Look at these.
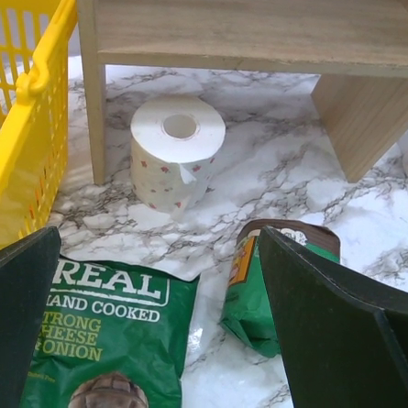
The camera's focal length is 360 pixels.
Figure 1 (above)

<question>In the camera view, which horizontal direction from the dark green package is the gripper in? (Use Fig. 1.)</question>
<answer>Right</answer>
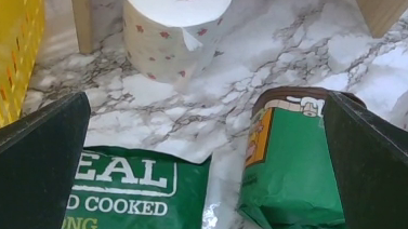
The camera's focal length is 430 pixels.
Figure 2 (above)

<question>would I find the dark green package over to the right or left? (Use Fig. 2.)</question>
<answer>Right</answer>
